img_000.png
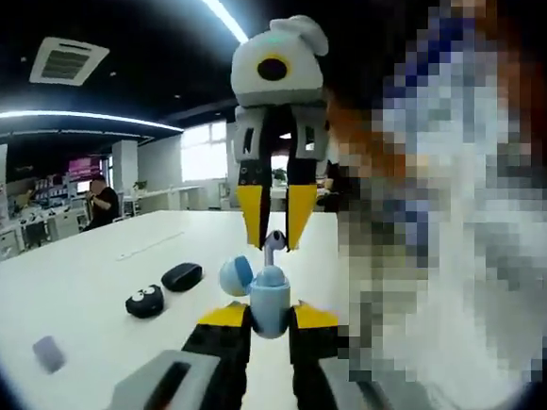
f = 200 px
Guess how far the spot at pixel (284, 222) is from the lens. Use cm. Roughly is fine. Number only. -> 81
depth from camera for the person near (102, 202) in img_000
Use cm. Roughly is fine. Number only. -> 181
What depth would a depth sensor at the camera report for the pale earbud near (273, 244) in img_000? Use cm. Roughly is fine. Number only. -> 13
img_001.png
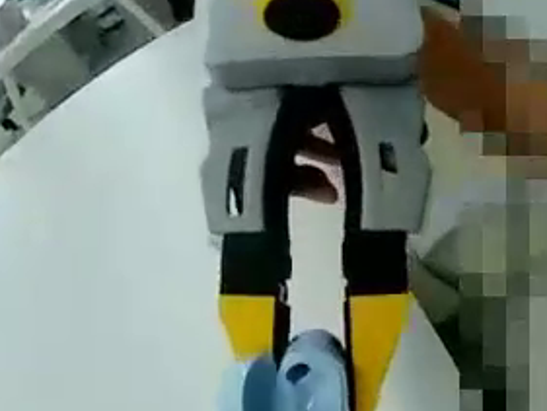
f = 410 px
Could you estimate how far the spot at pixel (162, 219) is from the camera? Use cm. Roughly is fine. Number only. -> 39
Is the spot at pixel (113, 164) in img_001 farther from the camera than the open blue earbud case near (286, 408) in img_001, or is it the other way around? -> spot at pixel (113, 164) in img_001
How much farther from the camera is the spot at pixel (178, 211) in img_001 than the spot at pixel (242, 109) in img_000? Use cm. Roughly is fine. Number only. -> 22
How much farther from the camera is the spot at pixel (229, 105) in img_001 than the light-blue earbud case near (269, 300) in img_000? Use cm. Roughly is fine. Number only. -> 6
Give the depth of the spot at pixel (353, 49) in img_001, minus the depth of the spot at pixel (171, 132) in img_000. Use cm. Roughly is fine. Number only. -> -528
